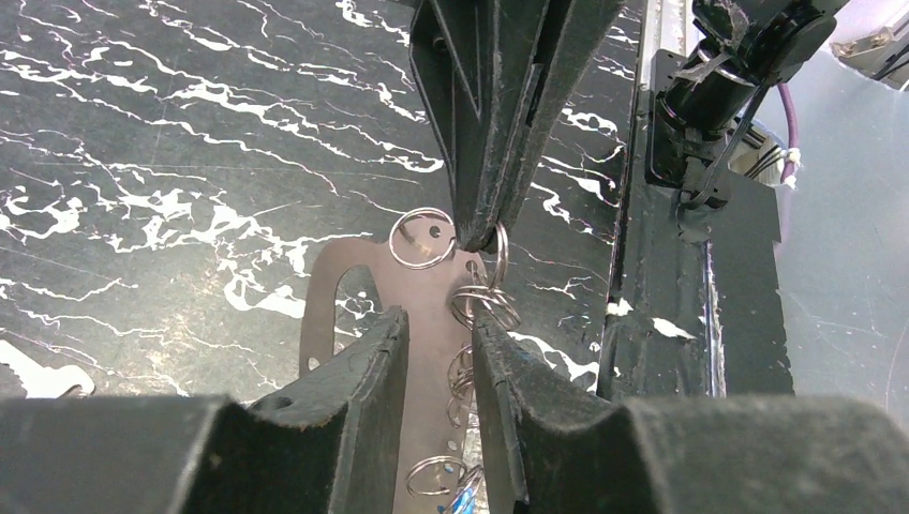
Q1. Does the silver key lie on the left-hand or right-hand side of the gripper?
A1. Left.

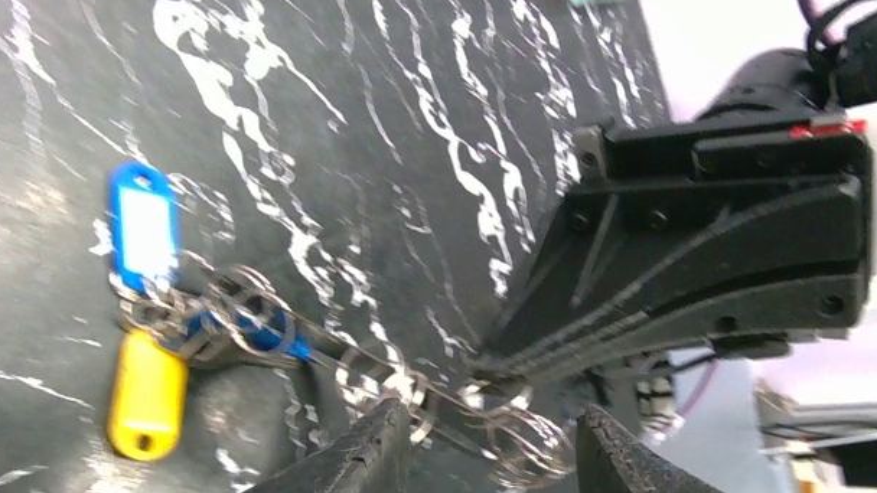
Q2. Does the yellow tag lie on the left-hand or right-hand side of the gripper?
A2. Left.

